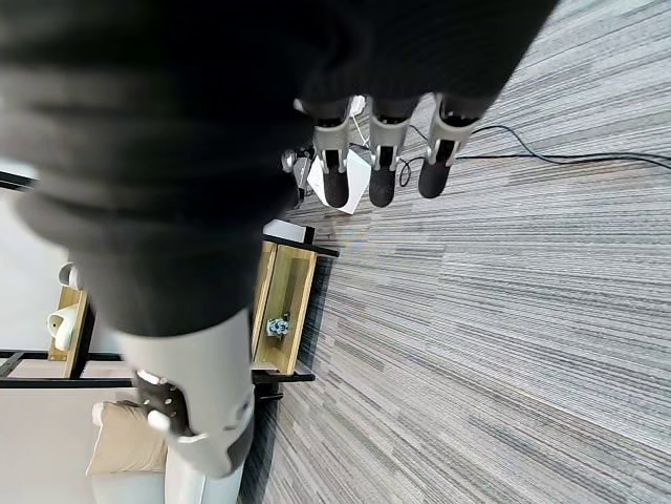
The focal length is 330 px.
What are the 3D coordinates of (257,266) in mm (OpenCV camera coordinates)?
(-12, 0, 61)

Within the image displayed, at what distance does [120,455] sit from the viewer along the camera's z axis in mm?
1458

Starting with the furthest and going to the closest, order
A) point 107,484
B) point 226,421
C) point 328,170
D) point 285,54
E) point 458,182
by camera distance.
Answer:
point 107,484, point 458,182, point 328,170, point 226,421, point 285,54

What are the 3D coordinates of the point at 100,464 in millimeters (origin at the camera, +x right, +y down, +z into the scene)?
(-952, 851, 1433)

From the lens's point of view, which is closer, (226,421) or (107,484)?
(226,421)

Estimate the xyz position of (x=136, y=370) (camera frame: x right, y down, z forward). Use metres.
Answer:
(-0.034, 0.019, 0.062)

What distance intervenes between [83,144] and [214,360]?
41 millimetres

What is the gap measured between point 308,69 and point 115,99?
0.079ft

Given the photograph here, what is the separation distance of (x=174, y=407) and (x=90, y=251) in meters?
0.037

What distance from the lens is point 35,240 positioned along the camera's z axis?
3.550 feet

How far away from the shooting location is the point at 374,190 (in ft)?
0.517

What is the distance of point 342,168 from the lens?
13.4 cm

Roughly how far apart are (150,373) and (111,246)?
2.7 centimetres

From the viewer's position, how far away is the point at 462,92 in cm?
5.8

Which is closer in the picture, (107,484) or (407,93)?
(407,93)

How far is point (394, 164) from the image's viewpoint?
0.446 ft

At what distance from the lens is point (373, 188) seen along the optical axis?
0.155m

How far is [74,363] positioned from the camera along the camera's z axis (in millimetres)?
1010

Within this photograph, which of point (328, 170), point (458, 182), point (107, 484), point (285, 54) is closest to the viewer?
point (285, 54)

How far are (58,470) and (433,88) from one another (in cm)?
215.8

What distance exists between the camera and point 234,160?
0.044m

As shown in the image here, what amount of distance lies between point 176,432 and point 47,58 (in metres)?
0.073

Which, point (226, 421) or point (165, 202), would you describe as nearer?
point (165, 202)
